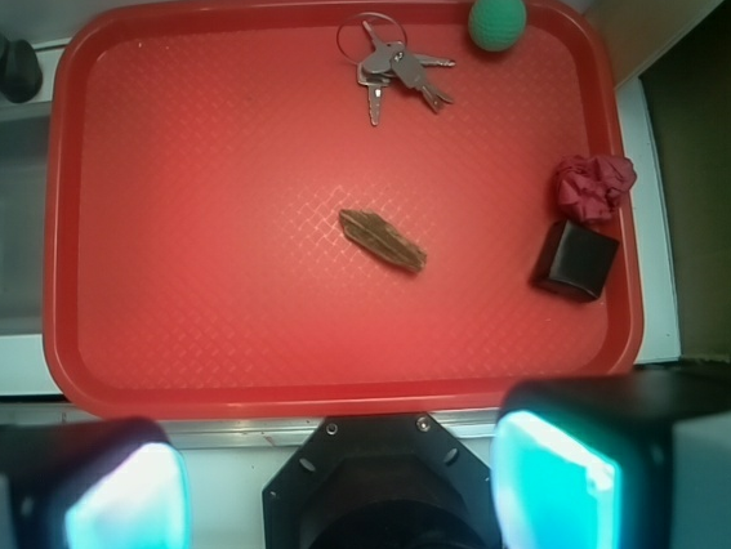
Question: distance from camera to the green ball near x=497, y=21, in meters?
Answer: 0.30 meters

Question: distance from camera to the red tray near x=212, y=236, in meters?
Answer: 0.29 meters

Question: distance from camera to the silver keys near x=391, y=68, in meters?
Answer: 0.31 meters

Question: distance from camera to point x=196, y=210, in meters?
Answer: 0.30 meters

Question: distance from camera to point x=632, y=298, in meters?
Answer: 0.29 meters

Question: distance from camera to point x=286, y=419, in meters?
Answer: 0.28 meters

